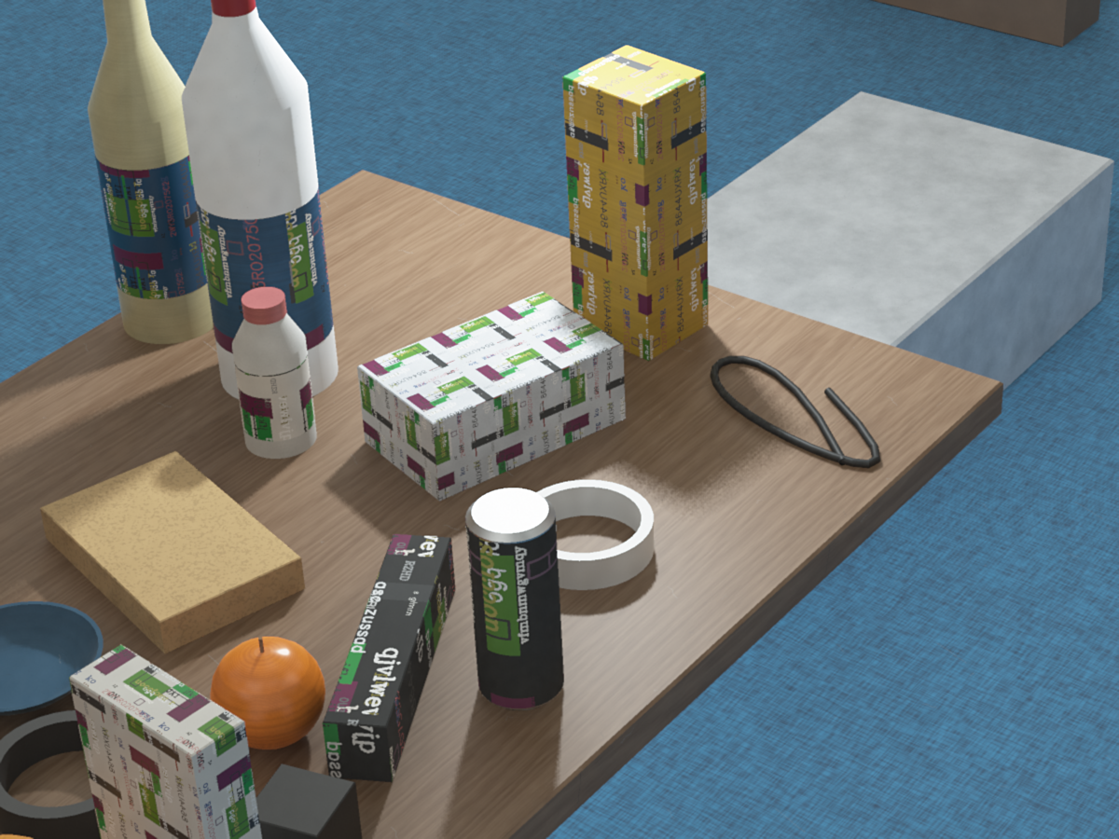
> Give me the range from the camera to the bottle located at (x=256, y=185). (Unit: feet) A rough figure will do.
That's 5 feet.
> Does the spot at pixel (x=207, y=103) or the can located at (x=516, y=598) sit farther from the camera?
The spot at pixel (x=207, y=103) is deeper.
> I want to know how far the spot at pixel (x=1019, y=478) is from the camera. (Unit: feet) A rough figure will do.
Somewhere near 9 feet.
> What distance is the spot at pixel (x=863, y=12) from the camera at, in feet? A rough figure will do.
Looks like 13 feet.
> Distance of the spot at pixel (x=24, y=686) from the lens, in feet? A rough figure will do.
5 feet or so.
